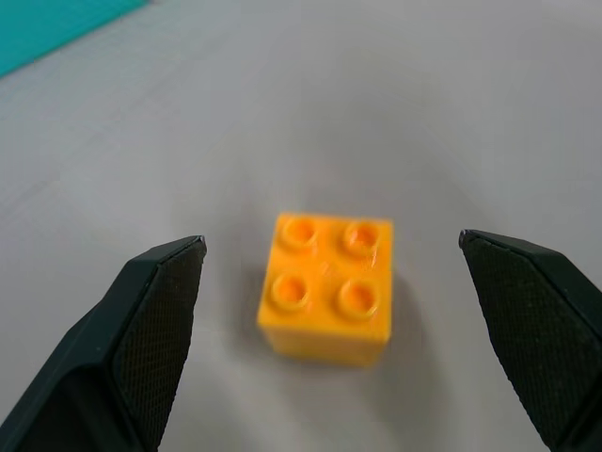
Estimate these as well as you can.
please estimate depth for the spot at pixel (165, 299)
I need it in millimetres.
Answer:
About 72 mm.
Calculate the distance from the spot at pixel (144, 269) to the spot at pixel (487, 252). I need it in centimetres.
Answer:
It comes to 8 cm.
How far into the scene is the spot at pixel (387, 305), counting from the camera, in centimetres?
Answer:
Depth: 10 cm.
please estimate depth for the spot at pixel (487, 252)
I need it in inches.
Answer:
Close to 3 in.
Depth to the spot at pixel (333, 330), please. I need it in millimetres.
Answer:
Looks like 93 mm.
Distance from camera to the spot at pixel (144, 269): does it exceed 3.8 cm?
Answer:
yes
